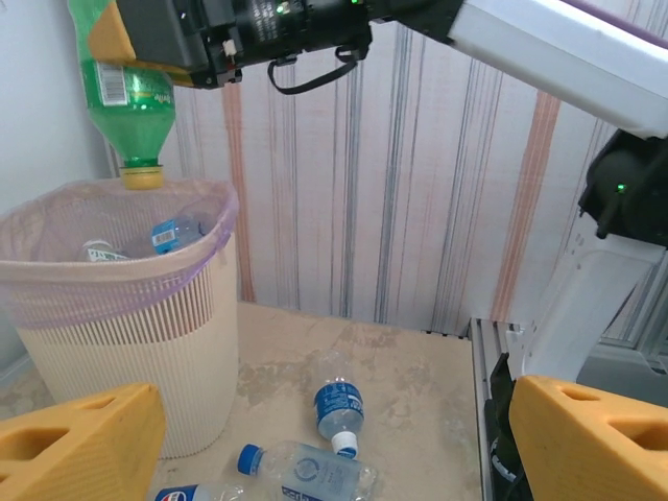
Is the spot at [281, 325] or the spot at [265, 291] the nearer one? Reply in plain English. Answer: The spot at [281, 325] is closest.
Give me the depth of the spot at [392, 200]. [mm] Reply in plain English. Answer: Looks like 739 millimetres.
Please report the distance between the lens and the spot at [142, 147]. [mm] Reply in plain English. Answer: 311 millimetres.
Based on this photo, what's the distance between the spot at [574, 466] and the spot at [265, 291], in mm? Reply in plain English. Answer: About 852 millimetres apart.
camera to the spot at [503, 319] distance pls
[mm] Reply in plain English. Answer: I'd estimate 785 millimetres.
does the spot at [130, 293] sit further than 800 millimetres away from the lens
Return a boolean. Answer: false
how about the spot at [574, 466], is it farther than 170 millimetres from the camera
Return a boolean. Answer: false
